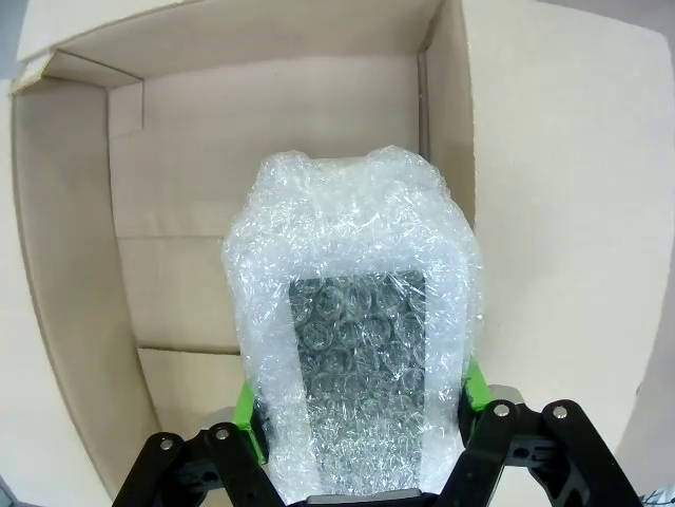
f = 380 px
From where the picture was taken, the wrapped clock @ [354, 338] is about 109 mm away.
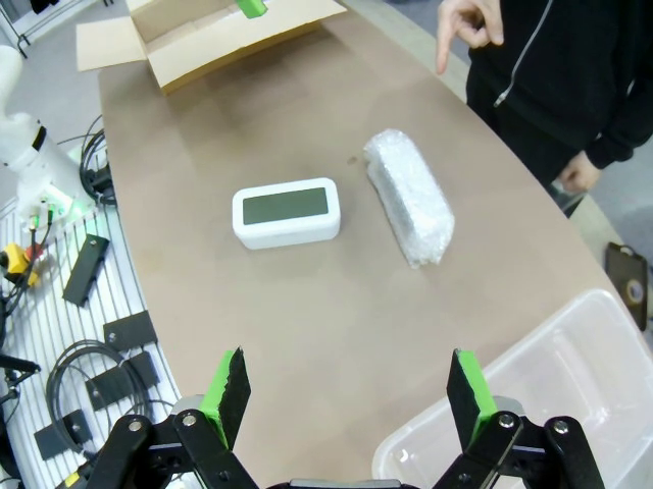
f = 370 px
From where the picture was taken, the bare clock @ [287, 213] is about 418 mm away.
